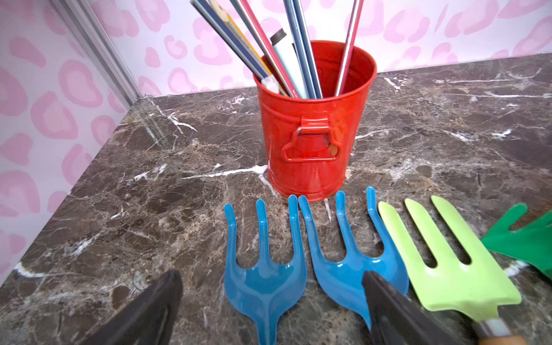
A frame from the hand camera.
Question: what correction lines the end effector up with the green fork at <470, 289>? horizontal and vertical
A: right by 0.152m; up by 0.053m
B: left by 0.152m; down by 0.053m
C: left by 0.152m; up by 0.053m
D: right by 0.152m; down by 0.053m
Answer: D

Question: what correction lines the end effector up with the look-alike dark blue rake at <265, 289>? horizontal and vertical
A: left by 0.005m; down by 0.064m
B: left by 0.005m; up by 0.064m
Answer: A

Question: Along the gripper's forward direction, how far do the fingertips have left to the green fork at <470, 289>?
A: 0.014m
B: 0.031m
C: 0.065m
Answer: B

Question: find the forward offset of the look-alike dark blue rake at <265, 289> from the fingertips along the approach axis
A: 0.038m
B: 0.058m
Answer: A

